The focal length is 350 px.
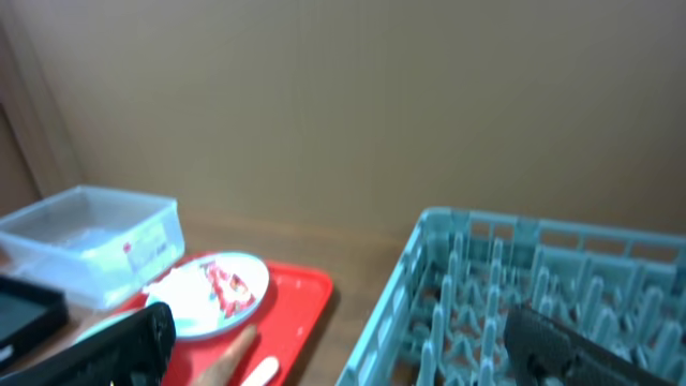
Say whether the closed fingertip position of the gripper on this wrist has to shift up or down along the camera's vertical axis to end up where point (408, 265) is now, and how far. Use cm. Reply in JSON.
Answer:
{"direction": "down", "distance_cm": 6.2}

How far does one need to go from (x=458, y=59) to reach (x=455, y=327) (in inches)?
15.14

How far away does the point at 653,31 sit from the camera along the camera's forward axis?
1.419 feet

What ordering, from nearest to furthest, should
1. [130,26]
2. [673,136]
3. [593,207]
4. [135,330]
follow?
[135,330] < [673,136] < [593,207] < [130,26]

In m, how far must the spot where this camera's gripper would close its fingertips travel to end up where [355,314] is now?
0.43

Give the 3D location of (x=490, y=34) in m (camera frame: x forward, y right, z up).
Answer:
(0.495, 0.216, 0.225)

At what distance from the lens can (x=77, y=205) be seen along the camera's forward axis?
0.76 meters

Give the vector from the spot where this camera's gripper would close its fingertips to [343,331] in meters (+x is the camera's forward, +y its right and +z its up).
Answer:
(0.378, 0.006, -0.156)

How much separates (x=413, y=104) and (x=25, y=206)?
0.97 m

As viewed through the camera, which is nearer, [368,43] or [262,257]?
[368,43]

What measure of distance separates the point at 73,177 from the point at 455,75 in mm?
1005

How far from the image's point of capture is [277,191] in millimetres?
741

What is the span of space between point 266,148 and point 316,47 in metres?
0.23

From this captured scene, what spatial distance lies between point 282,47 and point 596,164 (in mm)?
540

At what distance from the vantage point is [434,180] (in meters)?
0.61

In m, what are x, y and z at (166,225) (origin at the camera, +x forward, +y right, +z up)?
(0.626, -0.312, -0.061)

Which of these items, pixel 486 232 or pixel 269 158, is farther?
pixel 269 158

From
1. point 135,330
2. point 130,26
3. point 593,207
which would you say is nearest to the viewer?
point 135,330

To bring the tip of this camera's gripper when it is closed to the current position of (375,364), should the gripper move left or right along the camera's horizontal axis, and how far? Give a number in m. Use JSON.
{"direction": "right", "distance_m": 0.037}

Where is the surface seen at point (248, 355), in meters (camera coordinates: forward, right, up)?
(0.443, -0.117, -0.209)

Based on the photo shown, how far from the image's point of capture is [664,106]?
0.46 metres

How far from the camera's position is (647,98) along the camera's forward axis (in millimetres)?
465

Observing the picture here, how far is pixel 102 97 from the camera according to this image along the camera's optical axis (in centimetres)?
80.0

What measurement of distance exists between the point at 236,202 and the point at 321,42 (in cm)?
40.2

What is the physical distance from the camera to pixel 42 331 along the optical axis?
48.9cm

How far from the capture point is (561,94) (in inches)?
19.61

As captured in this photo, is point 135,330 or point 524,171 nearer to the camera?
point 135,330
